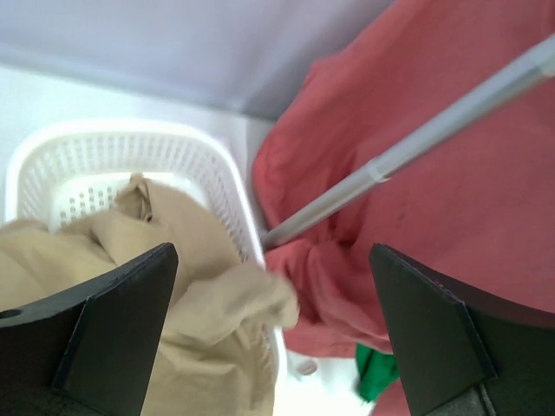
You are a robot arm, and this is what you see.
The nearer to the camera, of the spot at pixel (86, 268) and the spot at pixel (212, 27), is the spot at pixel (86, 268).
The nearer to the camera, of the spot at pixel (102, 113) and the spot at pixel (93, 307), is the spot at pixel (93, 307).
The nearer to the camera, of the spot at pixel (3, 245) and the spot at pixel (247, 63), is the spot at pixel (3, 245).
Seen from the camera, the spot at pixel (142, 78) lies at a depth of 20.2 inches.
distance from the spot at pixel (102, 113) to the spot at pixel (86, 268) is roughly 10.1 inches
